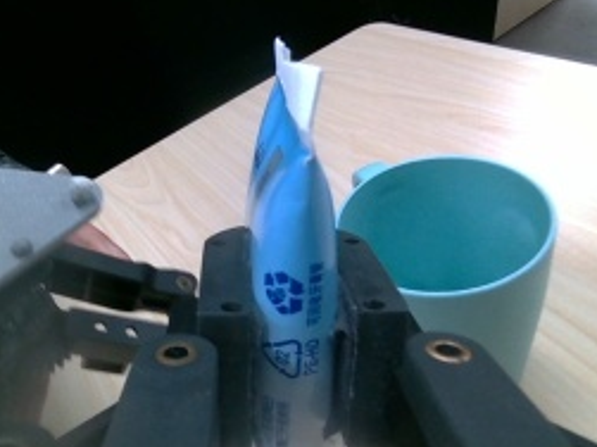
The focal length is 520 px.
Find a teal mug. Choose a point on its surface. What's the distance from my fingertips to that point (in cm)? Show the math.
Where the fingertips would meet: pixel (275, 279), depth ≈ 11.2 cm
Teal mug: pixel (455, 217), depth ≈ 25.7 cm
Ahead = object depth − fingertip depth = 25.7 − 11.2 = 14.5 cm
Right of the fingertips ≈ 10.2 cm
Down from the fingertips ≈ -2.0 cm
Distance = √(ahead² + right² + down²) = √(14.5² + 10.2² + (-2.0)²) = 17.8 cm
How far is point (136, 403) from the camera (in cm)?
6.2
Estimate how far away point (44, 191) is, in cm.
13.3
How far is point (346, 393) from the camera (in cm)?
8.2
